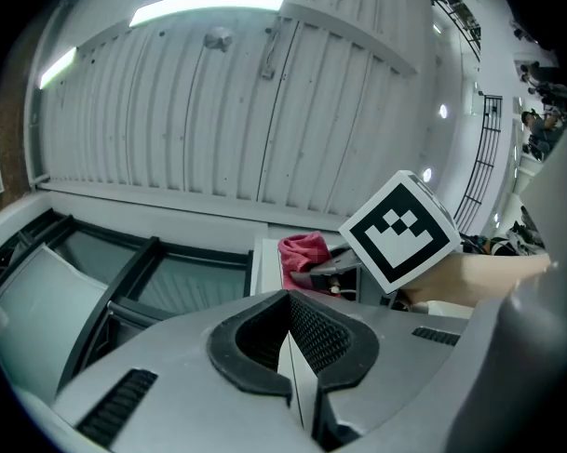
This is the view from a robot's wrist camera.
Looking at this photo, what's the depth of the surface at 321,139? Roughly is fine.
roughly 112 cm
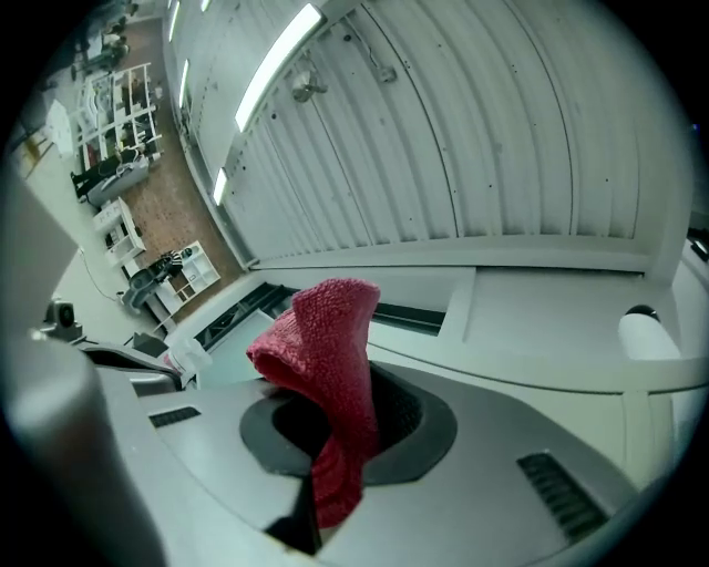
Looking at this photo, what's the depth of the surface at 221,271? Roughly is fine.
roughly 359 cm
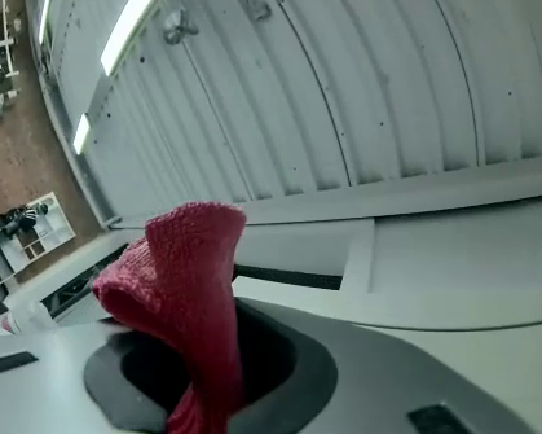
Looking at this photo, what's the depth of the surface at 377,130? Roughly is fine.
roughly 97 cm
